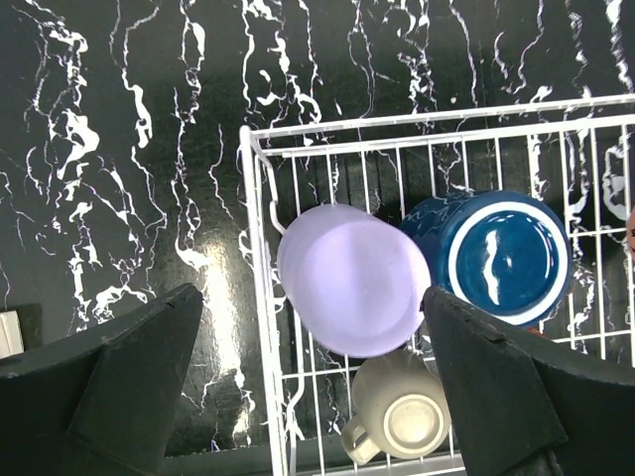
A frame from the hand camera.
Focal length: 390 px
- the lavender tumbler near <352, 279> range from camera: 16.8 cm
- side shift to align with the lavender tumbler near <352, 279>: right by 1.6 cm
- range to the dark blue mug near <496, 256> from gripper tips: 12.4 cm
